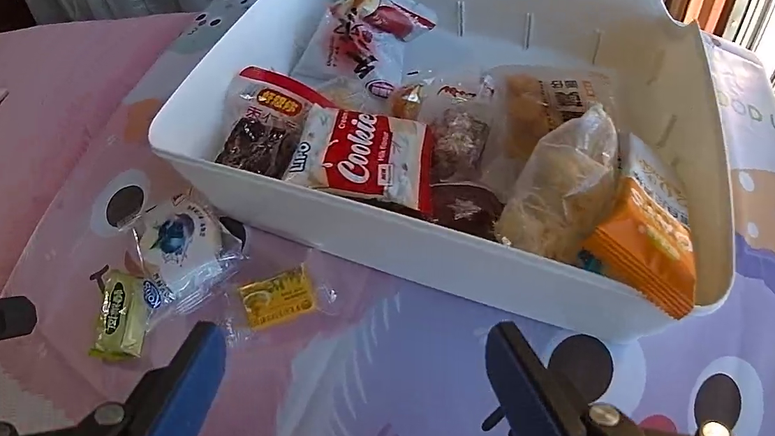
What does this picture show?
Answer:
A gripper is positioned over a table with a cartoon-patterned cover, where a white bin holds assorted packaged snacks and three small wrapped items lie outside it.
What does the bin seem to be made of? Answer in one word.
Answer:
Plastic
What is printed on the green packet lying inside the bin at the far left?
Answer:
The small green packet isn't in the bin; it's lying on the table cover outside it.
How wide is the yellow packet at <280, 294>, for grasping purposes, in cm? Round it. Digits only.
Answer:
3
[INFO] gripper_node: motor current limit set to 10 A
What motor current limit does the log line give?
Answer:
The motor current limit is 10 A.
